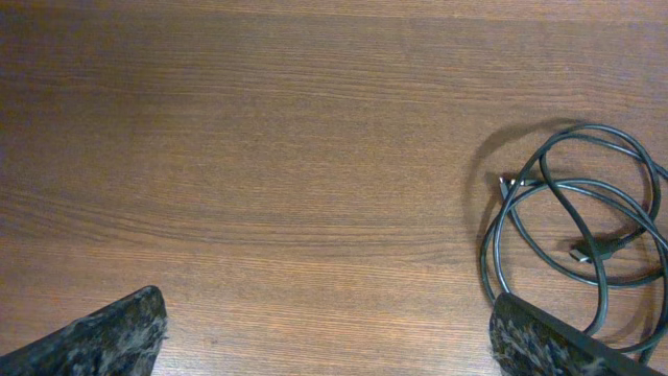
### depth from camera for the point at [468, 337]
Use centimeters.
32.5

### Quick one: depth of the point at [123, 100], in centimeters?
38.7

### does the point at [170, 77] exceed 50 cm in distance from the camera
Nope.

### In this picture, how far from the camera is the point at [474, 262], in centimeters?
33.7

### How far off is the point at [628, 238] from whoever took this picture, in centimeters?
32.8

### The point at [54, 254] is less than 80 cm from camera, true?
Yep.

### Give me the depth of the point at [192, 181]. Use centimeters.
36.5

